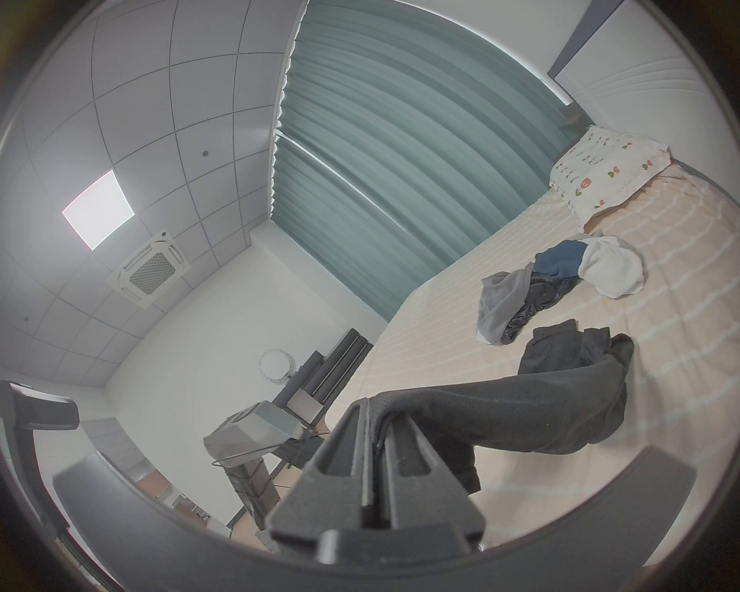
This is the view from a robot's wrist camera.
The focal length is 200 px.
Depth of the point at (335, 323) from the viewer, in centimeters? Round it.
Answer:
330 cm
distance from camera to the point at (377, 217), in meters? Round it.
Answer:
2.06 m
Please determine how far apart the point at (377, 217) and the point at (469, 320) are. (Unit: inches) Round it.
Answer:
64 in
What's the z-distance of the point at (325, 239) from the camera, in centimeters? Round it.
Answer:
281 cm
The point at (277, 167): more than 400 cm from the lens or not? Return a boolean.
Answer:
False
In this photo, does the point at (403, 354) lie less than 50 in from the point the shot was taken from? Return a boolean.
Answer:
True
